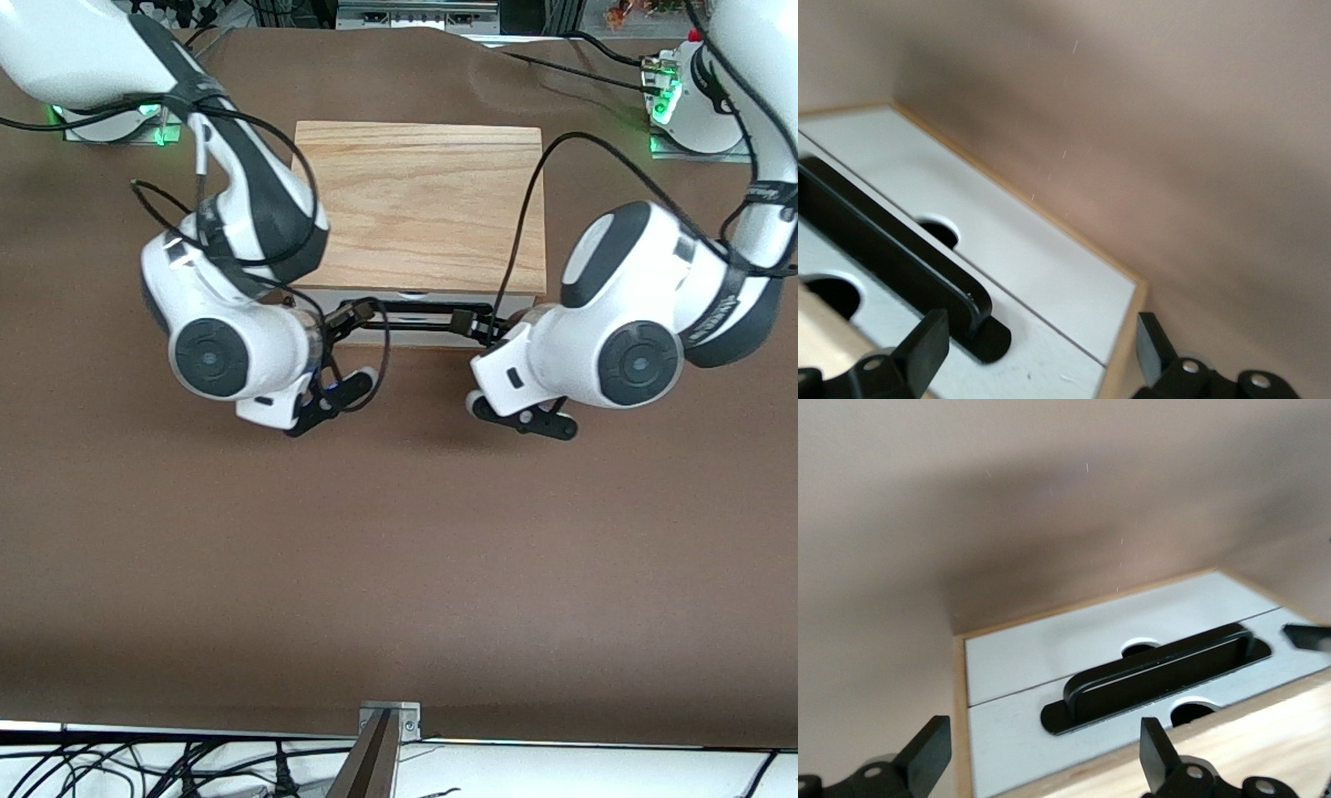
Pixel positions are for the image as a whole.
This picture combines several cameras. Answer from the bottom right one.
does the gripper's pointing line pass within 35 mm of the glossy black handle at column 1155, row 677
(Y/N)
N
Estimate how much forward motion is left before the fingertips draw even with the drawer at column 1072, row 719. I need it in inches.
2.9 in
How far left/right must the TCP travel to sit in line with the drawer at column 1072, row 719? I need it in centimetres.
1.4 cm right
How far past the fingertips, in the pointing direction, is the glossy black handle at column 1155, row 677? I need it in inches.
3.4 in
